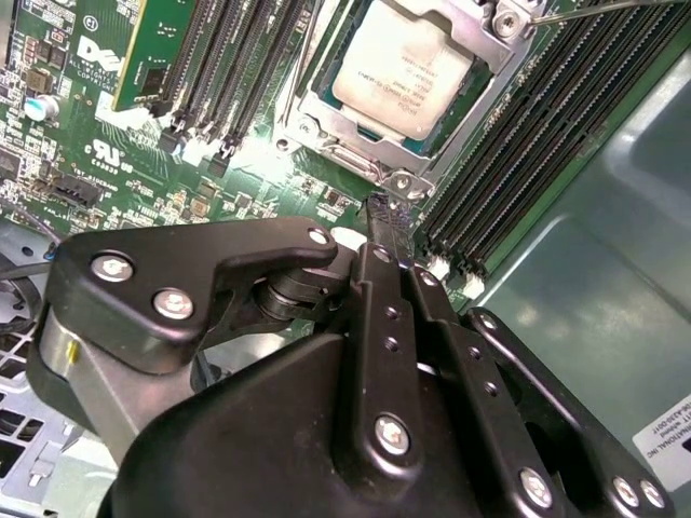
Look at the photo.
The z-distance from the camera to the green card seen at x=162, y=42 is 14.4 cm.
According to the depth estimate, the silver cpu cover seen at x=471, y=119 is 17.4 cm from the camera.
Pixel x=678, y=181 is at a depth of 14.5 cm.
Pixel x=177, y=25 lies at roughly 14.6 cm from the camera.
